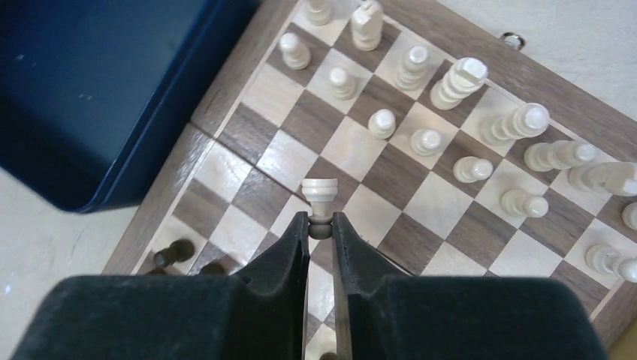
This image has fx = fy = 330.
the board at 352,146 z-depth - 20.0cm
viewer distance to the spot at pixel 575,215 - 18.7cm
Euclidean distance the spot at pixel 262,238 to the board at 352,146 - 8.2cm
